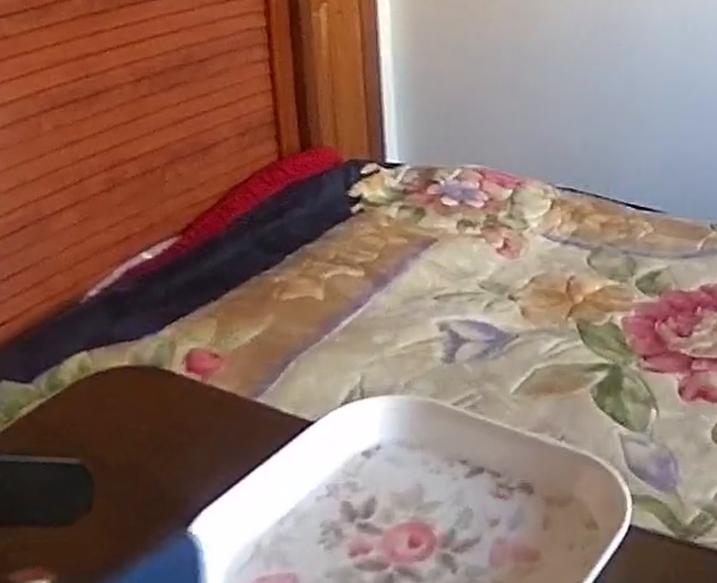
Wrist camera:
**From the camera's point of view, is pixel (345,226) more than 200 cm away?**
no

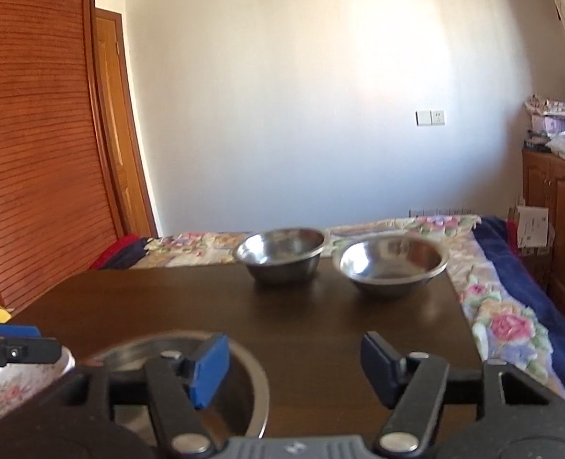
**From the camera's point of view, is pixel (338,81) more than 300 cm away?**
no

